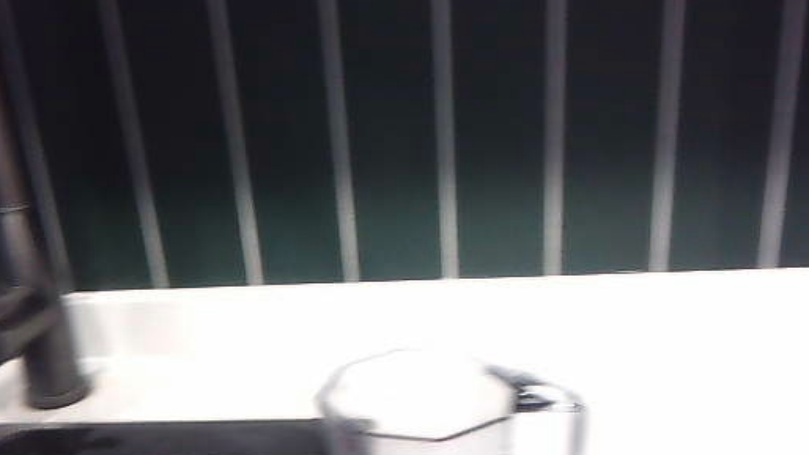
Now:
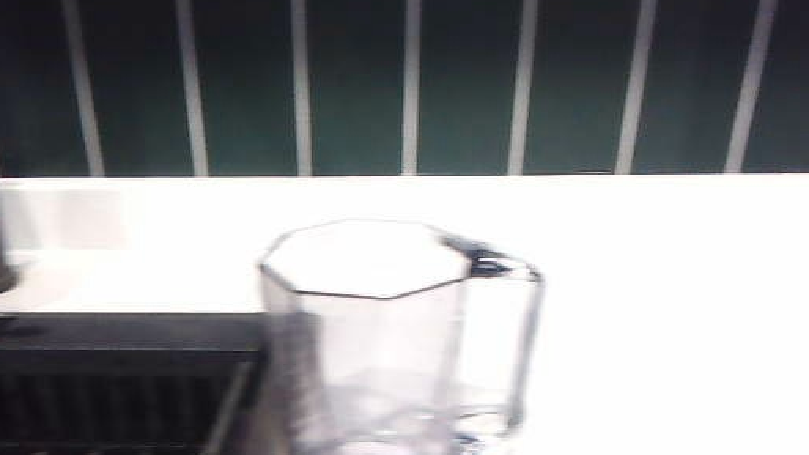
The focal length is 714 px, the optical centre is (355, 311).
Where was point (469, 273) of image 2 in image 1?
[515, 409]
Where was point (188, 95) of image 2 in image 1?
[244, 212]
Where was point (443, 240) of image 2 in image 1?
[487, 370]
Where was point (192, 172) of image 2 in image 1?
[248, 281]
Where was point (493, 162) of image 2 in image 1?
[529, 263]
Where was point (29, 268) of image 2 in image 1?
[101, 376]
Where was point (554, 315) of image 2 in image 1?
[597, 413]
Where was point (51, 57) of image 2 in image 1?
[121, 184]
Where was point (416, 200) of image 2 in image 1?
[458, 300]
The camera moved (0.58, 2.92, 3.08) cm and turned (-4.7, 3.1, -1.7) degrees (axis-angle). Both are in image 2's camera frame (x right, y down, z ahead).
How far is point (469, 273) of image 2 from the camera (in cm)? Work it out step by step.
Match in image 1: (515, 409)
Lens distortion: small
Without the rotation = (515, 409) rotated by (4.7, -3.1, 1.7) degrees = (472, 353)
Disparity in y = 353 − 273 = 80 px
Pixels from centre = 353 − 311 = 42 px
Depth = (focal length × move down − pixels from centre × move ahead) ÷ disparity = (714 × 2.92 − 42 × 3.08) ÷ 80 = (2084.88 − 129.36) ÷ 80 = 1955.52 ÷ 80 = 24.4 cm
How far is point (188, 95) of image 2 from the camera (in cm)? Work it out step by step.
Match in image 1: (244, 212)
Lens distortion: small
Without the rotation = (244, 212) rotated by (4.7, -3.1, 1.7) degrees = (206, 146)
Disparity in y = 146 − 95 = 51 px
Pixels from centre = 146 − 311 = -165 px
Depth = (focal length × move down − pixels from centre × move ahead) ÷ disparity = (714 × 2.92 − (-165) × 3.08) ÷ 51 = (2084.88 − (-508.2)) ÷ 51 = 2593.08 ÷ 51 = 50.8 cm
